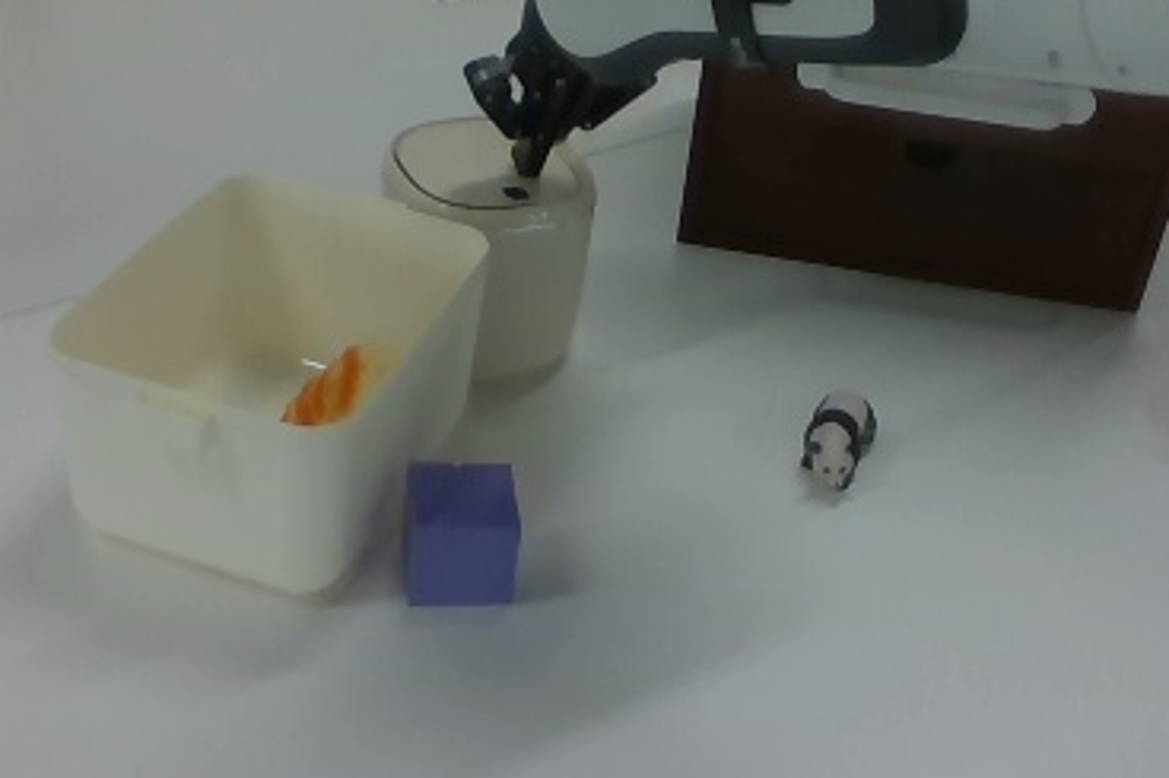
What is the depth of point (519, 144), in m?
1.230
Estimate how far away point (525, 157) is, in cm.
124.1
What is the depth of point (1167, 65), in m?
0.763
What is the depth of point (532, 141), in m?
1.229
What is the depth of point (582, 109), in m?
1.202
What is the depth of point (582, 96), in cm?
119.1
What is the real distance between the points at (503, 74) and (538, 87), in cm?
2.5
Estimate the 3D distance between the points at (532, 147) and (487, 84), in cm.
8.0
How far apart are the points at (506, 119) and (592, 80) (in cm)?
5.9
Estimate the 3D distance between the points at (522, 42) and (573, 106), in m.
0.064
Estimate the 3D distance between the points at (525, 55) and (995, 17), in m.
0.402
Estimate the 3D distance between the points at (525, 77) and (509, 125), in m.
0.043
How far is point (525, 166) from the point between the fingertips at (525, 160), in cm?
1.6
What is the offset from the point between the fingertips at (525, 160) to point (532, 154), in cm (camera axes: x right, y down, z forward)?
0.4, -0.2, -2.5
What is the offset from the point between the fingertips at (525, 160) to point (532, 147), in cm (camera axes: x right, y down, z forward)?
0.4, -0.5, -2.9
